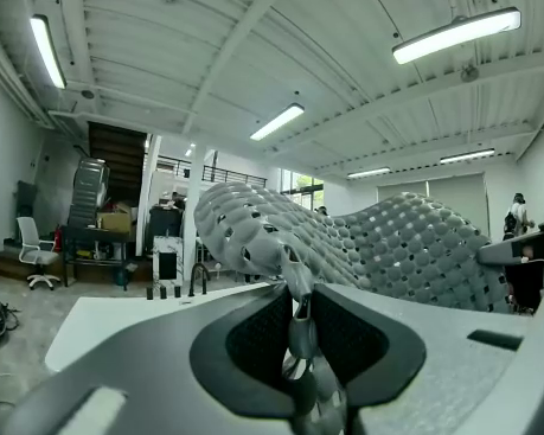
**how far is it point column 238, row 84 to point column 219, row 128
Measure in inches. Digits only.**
53.9

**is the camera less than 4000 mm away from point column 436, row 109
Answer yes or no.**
Yes

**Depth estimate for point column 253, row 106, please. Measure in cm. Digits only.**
245.6

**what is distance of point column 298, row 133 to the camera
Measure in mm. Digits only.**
3212

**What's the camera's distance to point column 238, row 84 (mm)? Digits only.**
1988

